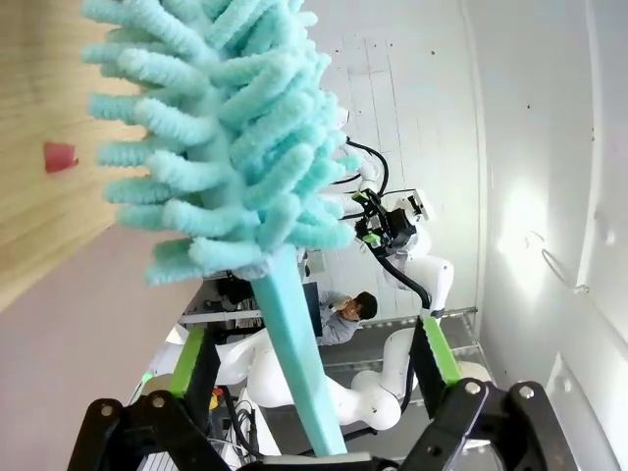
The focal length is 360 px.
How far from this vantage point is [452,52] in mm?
2783

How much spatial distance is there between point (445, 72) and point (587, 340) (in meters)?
2.516

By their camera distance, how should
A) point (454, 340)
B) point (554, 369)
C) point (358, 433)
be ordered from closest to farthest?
point (358, 433) < point (554, 369) < point (454, 340)

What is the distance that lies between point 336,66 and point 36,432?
331.9 cm

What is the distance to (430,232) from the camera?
3575 millimetres

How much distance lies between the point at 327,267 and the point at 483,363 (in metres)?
1.966

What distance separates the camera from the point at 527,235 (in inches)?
97.31

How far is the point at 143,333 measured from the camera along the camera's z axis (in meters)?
0.683

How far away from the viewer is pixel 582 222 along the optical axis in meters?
1.694

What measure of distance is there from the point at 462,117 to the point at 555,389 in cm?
248.8

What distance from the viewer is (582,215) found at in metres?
1.690

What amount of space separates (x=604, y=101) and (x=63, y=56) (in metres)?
2.084

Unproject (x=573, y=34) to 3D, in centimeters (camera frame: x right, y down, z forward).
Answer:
(143.8, -115.0, 136.6)

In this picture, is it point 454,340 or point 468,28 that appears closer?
point 468,28

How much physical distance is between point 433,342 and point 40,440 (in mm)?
558

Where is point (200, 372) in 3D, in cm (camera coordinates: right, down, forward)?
(-4.1, 4.6, 11.6)

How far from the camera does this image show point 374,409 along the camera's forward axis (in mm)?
869

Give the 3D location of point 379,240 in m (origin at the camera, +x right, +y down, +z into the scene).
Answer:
(0.133, 0.000, 0.742)

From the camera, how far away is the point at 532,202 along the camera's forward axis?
7.661 feet

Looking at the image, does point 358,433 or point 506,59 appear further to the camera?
point 506,59

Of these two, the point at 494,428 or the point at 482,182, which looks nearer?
the point at 494,428

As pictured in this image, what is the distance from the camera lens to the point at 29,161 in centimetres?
12.1

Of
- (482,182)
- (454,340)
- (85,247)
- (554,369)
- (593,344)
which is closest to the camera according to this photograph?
(85,247)
